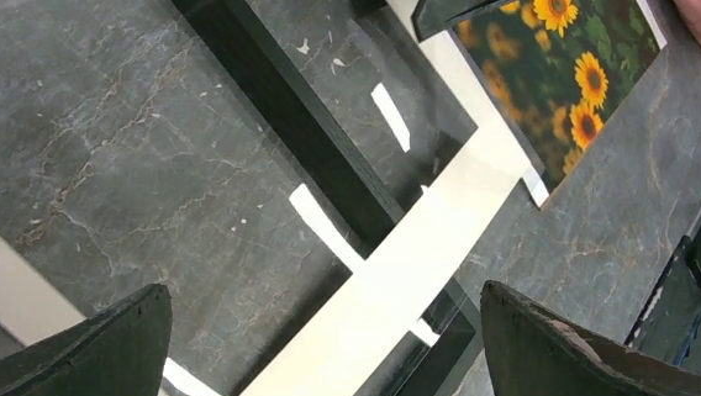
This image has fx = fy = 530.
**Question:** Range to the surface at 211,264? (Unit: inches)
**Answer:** 11.0 in

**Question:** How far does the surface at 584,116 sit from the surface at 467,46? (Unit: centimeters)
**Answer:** 14.1 cm

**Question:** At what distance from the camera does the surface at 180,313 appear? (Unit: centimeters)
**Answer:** 26.7 cm

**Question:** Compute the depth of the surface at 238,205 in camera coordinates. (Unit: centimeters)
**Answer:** 29.5 cm

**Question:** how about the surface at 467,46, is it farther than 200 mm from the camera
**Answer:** yes

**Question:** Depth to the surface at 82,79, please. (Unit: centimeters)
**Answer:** 26.2 cm

